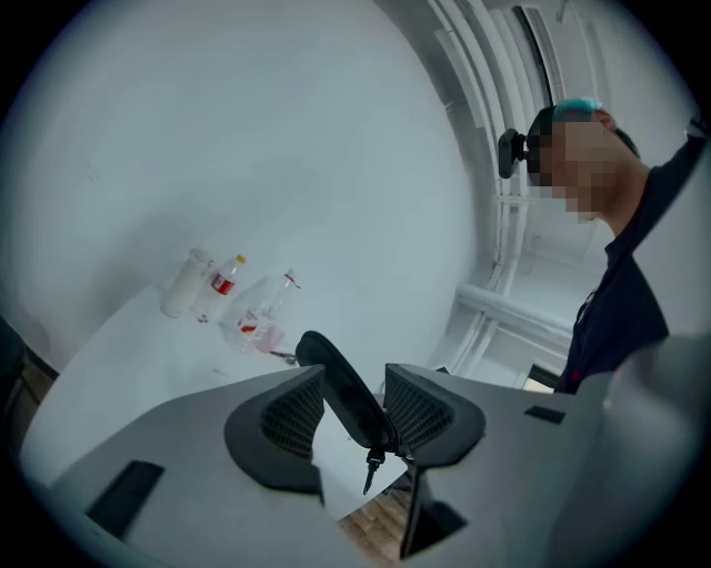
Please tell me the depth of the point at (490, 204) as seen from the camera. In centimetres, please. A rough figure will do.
The depth is 178 cm.
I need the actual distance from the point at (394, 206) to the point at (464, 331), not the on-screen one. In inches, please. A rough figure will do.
Around 77 in, point to point.
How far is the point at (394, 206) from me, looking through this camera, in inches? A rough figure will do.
Close to 32 in.
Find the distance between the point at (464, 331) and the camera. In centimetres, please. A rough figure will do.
About 193 cm from the camera.
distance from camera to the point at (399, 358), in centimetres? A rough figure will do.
135 cm or so.
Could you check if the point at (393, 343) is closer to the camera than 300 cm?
Yes.
